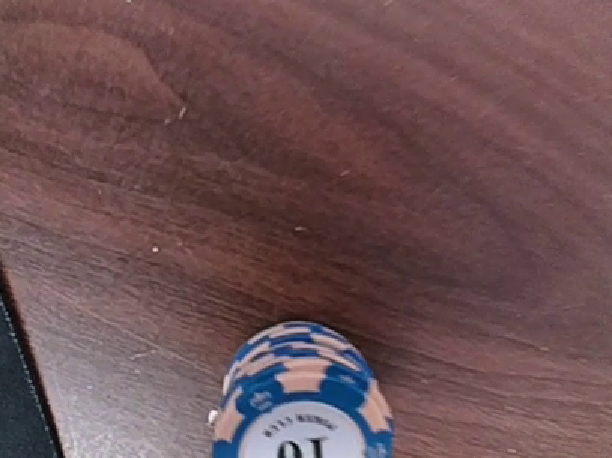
Question: What depth would a depth sensor at the camera report for the spot at <432, 117>?
Answer: Approximately 13.5 cm

Question: Checking: how far is the spot at <154, 341> from my camera right now?
Answer: Approximately 13.3 cm

Question: Estimate how far from the lens the spot at <373, 198> is.
Answer: Approximately 13.5 cm

Question: Checking: how far is the spot at <373, 198> from the spot at <432, 117>?
Answer: Approximately 2.8 cm

